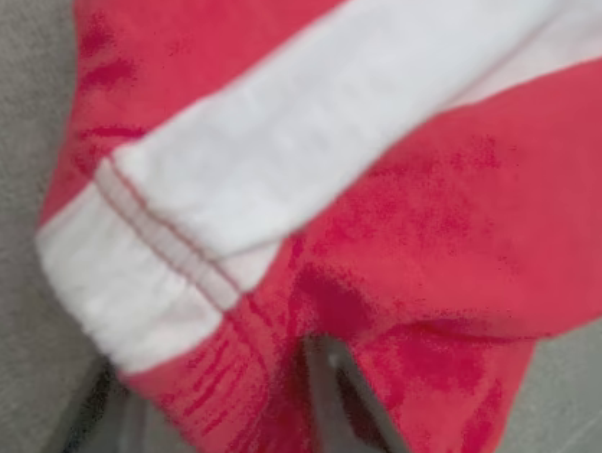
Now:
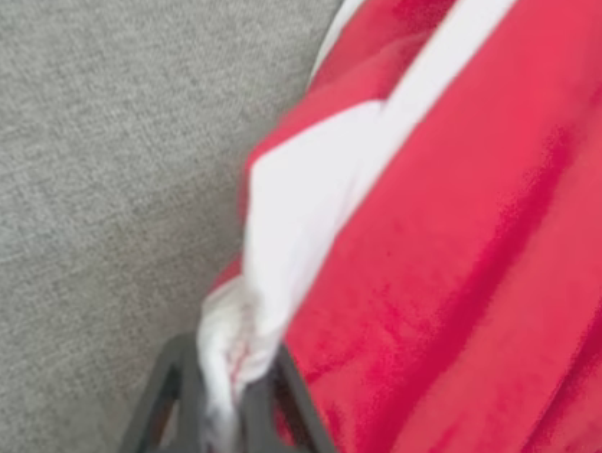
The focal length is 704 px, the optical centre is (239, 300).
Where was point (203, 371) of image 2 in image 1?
moved
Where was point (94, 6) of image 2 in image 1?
out of view
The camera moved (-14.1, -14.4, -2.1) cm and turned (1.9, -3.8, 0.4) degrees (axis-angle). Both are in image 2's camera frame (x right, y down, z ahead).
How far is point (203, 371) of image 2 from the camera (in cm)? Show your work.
Same point in image 1: it moved, so can't triangulate
Estimated depth ~ 9.5 cm
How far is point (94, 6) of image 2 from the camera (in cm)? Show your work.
Same point in image 1: out of view, so can't triangulate
Estimated depth ~ 16.0 cm
